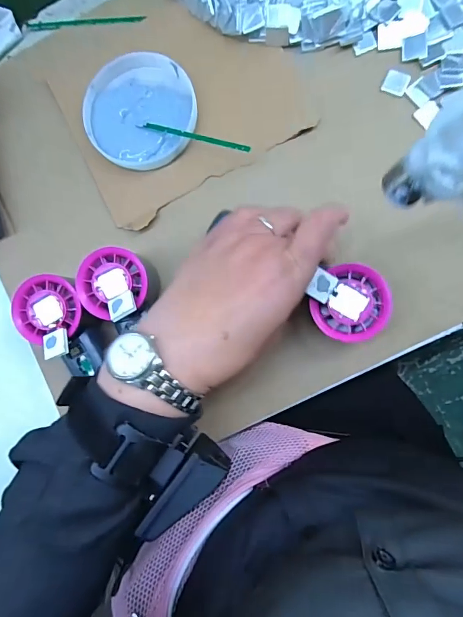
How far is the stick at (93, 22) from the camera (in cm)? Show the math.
Opposite edges: (25, 27), (145, 18)
Physical span ~ 11.5 cm
Span in pixels = sqrt((145 - 25)**2 + (27 - 18)**2) = 120 px
Focal length ~ 410 px
Depth = focal length * physical span / span in pixels = 410 * 11.5 / 120 = 39.3 cm
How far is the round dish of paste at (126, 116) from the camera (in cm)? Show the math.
Opposite edges: (139, 51), (139, 171)
Physical span ~ 10.9 cm
Span in pixels = 171 - 51 = 120 px
Depth = focal length * physical span / span in pixels = 410 * 10.9 / 120 = 37.2 cm
